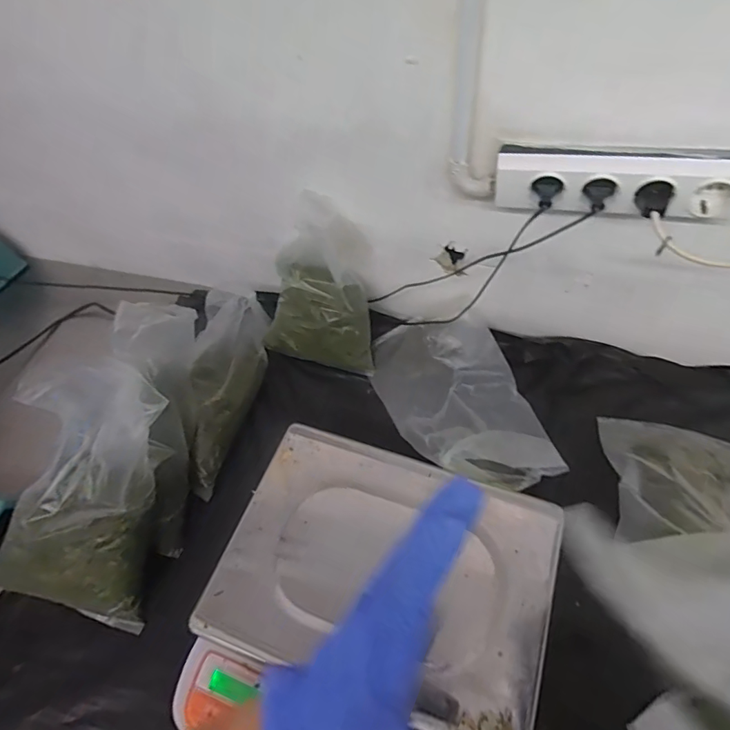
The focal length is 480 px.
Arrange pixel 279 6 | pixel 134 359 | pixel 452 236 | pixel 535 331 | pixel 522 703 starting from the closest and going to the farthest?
pixel 522 703 < pixel 279 6 < pixel 134 359 < pixel 452 236 < pixel 535 331

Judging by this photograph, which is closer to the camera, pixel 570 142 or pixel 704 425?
pixel 570 142

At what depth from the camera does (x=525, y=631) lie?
45.6 cm

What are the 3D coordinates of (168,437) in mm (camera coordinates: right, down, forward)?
(-231, 84, 589)

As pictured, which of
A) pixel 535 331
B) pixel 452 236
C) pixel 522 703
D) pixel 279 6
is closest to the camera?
pixel 522 703

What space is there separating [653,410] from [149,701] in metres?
0.71

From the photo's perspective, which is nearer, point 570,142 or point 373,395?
point 570,142

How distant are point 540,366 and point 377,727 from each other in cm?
57.5

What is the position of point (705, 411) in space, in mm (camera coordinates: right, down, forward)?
(475, 64, 654)

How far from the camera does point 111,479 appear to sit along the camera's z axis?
1.763 feet

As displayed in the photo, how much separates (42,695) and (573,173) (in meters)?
0.79

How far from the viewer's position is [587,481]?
2.009ft

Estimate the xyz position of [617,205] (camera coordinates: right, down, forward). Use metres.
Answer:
(0.264, -0.167, 0.486)

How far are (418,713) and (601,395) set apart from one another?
1.541ft

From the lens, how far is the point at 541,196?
49.7 centimetres

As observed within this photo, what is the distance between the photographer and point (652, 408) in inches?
26.27

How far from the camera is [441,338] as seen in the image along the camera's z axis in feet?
2.42

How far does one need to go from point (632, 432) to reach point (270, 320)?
553 mm

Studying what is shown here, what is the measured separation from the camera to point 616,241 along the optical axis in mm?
562

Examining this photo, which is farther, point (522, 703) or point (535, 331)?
point (535, 331)

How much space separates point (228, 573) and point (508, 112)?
1.800 ft

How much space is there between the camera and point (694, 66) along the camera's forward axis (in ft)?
1.35

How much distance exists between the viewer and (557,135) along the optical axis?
0.49 m
